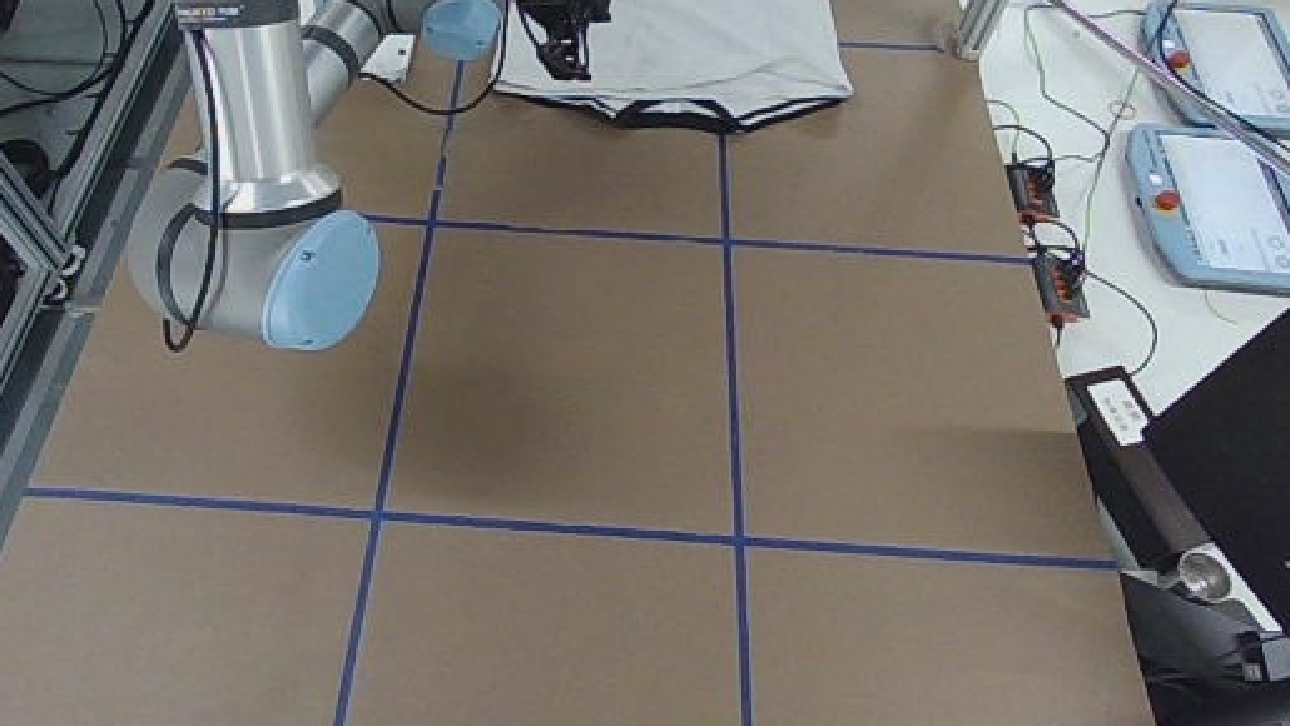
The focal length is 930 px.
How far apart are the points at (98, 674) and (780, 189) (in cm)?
99.8
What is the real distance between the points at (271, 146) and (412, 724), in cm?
58.4
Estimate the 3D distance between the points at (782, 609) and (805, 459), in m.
0.173
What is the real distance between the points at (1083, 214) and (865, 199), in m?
0.376
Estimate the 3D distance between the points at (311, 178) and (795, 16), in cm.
99.4
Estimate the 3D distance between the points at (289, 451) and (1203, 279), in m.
1.261
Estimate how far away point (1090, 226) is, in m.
1.376
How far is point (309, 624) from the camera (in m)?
0.958
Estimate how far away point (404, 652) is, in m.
0.944
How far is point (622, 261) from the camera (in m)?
1.222
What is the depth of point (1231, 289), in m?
1.309
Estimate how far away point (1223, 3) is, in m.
1.651
